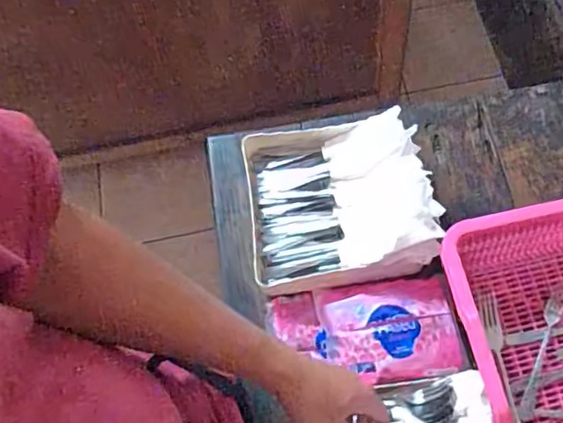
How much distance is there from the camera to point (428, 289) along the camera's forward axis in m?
0.69

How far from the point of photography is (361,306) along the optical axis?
0.70m

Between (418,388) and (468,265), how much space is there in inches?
6.59

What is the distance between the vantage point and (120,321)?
0.45m

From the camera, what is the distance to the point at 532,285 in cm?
68.6

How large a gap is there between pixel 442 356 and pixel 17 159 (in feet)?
1.62

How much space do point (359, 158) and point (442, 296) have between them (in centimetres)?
20.7

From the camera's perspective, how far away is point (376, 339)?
65.2cm

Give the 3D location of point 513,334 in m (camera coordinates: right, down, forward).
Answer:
(0.286, 0.149, 0.673)

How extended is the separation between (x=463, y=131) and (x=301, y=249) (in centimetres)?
29.8

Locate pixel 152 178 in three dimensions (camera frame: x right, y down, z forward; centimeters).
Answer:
(-32.2, -8.5, 154.2)

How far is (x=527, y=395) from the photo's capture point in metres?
0.64

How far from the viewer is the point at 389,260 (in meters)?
0.68

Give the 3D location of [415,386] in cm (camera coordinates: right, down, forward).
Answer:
(15.5, 19.7, 63.8)

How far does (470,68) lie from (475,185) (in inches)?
41.68

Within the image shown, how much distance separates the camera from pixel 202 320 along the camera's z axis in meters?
0.47

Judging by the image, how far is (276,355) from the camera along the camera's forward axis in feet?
1.66
